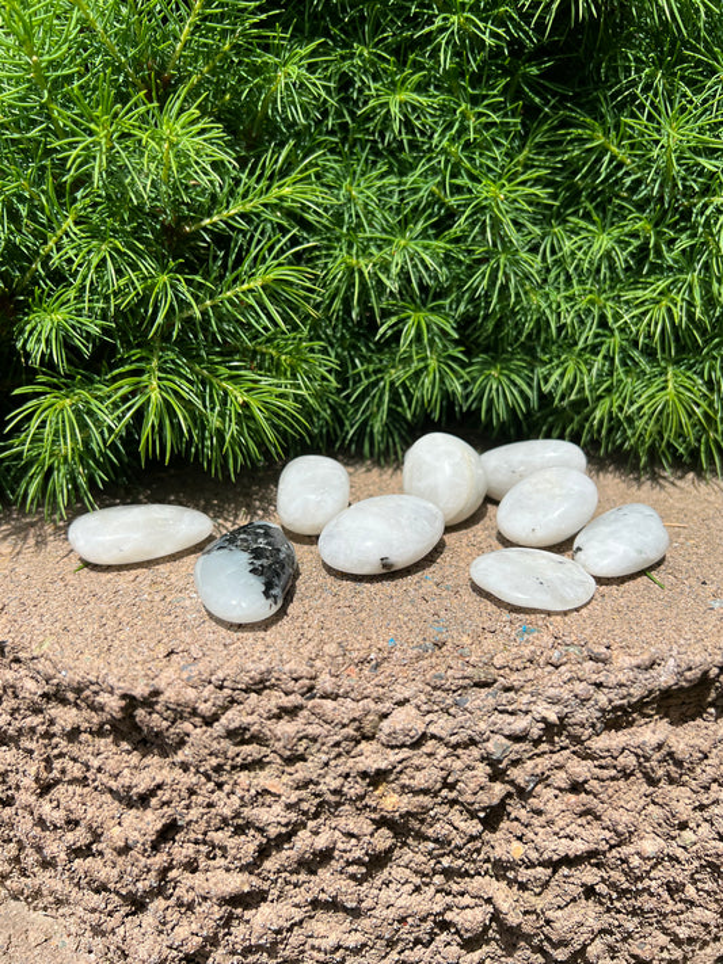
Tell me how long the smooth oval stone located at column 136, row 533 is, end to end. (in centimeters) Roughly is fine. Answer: 4
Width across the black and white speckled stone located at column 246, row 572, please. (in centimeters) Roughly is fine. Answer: 2
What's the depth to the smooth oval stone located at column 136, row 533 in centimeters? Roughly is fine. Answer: 36
